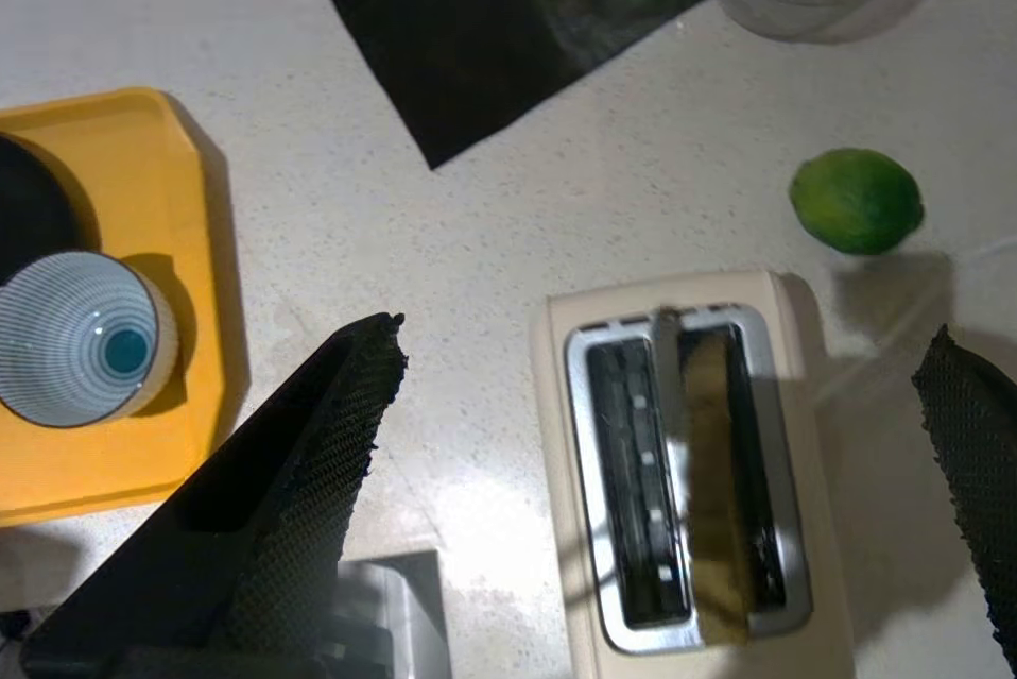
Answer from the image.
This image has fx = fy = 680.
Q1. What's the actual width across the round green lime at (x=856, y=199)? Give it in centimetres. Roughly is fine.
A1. Around 8 centimetres

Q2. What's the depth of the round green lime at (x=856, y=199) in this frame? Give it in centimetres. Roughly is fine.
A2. Around 42 centimetres

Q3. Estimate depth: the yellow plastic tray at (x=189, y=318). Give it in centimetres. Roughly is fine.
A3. Around 48 centimetres

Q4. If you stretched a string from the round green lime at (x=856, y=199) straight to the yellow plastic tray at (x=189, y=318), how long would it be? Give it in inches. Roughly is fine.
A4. Around 18 inches

